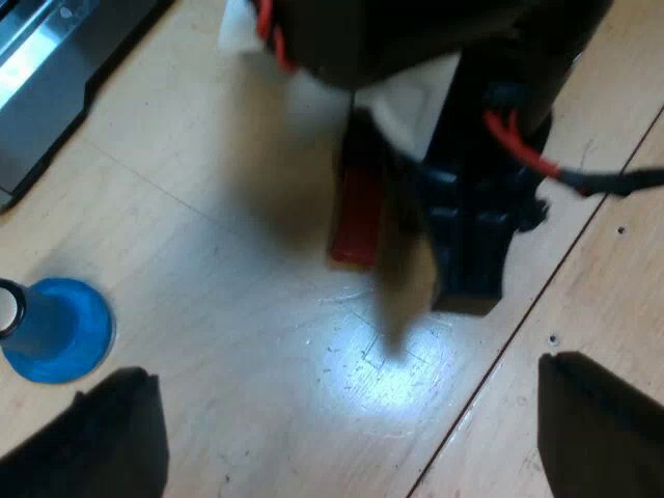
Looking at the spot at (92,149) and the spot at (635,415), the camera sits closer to the spot at (635,415).
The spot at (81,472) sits 3.3 inches from the camera.
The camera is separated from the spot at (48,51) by 11.4 inches.
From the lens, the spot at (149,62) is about 13.6 inches away.
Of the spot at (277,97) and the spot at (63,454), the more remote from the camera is the spot at (277,97).
